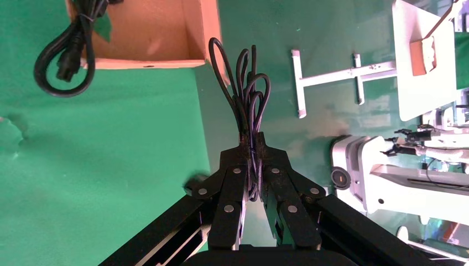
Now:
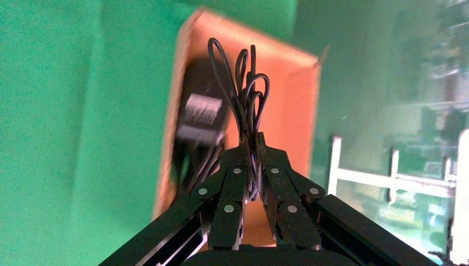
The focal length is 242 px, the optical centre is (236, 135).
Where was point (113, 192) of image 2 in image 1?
[46, 25]
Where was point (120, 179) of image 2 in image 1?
[48, 15]
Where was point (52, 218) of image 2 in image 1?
[0, 42]
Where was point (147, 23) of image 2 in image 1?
out of view
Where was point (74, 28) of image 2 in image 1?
out of view
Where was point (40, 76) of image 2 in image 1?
out of view
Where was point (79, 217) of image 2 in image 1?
[23, 43]
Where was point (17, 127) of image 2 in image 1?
out of view
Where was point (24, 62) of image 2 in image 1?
out of view
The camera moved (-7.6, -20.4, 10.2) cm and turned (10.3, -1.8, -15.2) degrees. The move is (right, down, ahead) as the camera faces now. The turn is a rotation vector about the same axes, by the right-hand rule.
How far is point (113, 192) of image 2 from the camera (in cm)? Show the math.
Match in image 1: (46, 25)
Lens distortion: small
Without the rotation = (46, 25) rotated by (-10.3, 1.8, 15.2) degrees = (98, 36)
Shift in y = 36 - 192 = -156 px
Pixels from centre = 36 - 135 = -99 px
Depth = (focal length * move down - pixels from centre * move ahead) / shift = (242 * (-20.4) - (-99) * 10.2) / (-156) = (-4936.8 - (-1009.8)) / (-156) = -3927 / (-156) = 25.2 cm
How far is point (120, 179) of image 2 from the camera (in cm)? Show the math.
Match in image 1: (48, 15)
Lens distortion: small
Without the rotation = (48, 15) rotated by (-10.3, 1.8, 15.2) degrees = (103, 28)
Shift in y = 28 - 179 = -151 px
Pixels from centre = 28 - 135 = -107 px
Depth = (focal length * move down - pixels from centre * move ahead) / shift = (242 * (-20.4) - (-107) * 10.2) / (-151) = (-4936.8 - (-1091.4)) / (-151) = -3845.4 / (-151) = 25.5 cm
